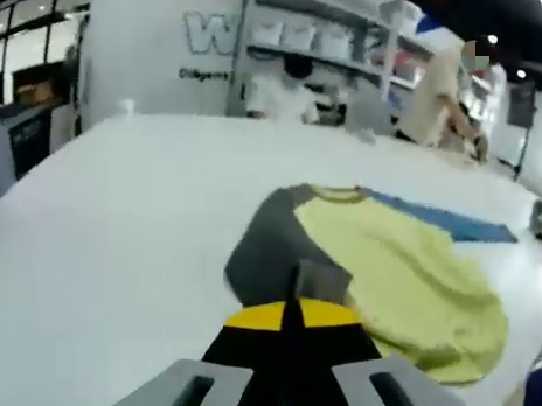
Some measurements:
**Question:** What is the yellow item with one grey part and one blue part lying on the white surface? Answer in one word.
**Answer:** Shirt

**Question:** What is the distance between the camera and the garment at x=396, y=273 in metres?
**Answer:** The garment at x=396, y=273 sits about 0.28 m away.

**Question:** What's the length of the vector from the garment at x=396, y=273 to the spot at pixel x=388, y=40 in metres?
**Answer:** Around 2.73 m.

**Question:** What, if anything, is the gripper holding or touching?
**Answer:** The gripper doesn't appear to be holding anything, though it is close to the clothing and any contact is hard to make out.

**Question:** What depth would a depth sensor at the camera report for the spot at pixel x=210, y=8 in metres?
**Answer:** It's about 2.01 m away.

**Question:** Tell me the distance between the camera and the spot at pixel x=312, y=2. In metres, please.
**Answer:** Estimated at 1.82 m.

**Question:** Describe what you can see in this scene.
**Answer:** A yellow shirt with one dark grey sleeve and one blue sleeve lies on a large white table, with part of a gripper at the bottom of the view. Two people are on the far side of the table, in front of shelves and a wall with a large letter W on it. The picture is somewhat blurry.

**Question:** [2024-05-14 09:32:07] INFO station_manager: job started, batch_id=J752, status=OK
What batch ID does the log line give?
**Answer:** The batch ID in the log line is J752.

